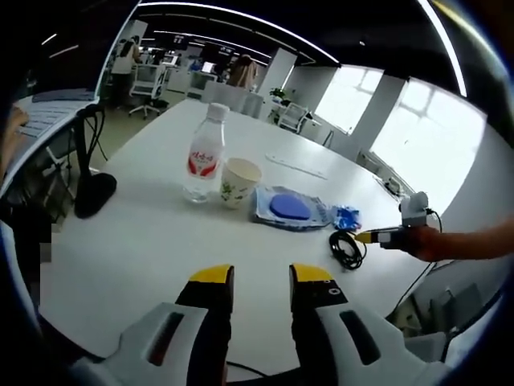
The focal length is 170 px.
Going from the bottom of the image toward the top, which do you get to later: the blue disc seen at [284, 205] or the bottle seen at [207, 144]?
the bottle
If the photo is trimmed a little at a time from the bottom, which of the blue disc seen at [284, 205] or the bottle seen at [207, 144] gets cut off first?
the blue disc
